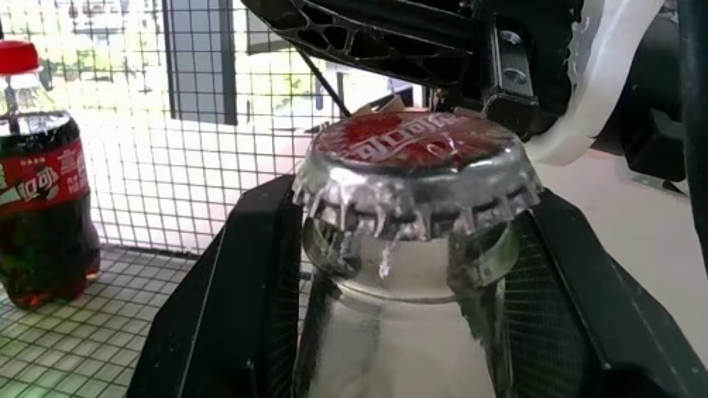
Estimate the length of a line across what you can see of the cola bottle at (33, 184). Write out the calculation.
Real size ≈ 15.2 cm
Edges: (6, 41), (54, 296)
Apparent size = sqrt((54 - 6)^2 + (296 - 41)^2) = 259 px
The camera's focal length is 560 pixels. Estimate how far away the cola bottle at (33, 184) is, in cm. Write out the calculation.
Distance from the camera = focal length * real size / apparent size = 560 * 15.2 / 259 = 32.9 cm
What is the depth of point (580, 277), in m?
0.070
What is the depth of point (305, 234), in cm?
8.2
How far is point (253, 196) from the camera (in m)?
0.088
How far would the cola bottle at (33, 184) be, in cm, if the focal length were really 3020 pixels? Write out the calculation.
Distance from the camera = focal length * real size / apparent size = 3020 * 15.2 / 259 = 177.2 cm
